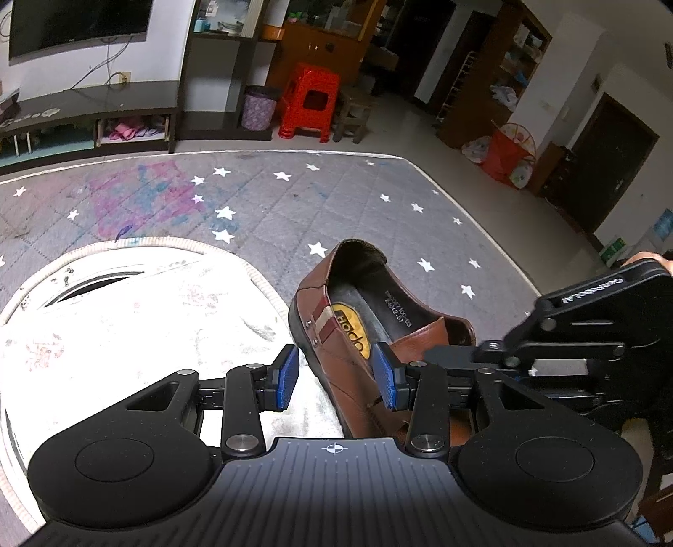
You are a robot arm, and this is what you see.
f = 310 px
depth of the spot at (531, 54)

~253 centimeters.

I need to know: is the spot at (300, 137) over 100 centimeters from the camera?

Yes.

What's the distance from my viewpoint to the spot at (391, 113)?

~358 centimeters.

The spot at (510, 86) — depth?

~296 centimeters.

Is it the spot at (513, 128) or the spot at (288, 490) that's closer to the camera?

The spot at (288, 490).

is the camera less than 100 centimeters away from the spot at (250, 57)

No.

